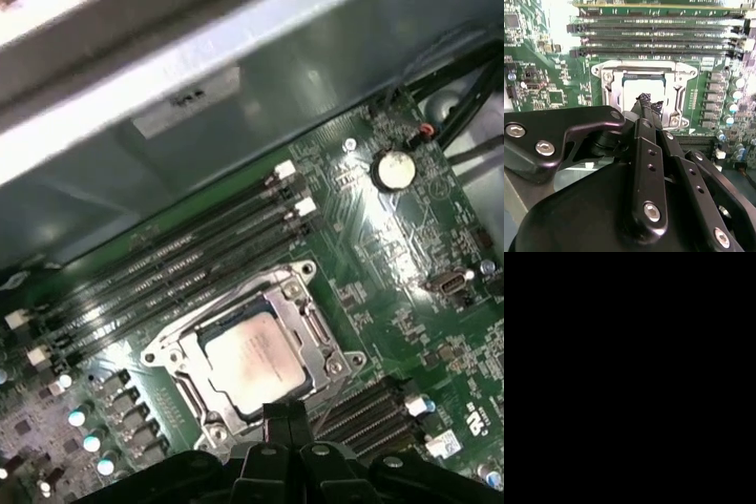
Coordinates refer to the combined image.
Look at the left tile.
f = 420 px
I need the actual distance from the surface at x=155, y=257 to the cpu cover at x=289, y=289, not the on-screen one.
7.1 cm

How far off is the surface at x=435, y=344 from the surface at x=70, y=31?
22.0 cm

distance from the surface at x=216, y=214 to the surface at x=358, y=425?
13.3 cm

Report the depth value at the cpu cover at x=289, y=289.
21.4 cm

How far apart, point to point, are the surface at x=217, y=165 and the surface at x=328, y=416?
14.1 cm

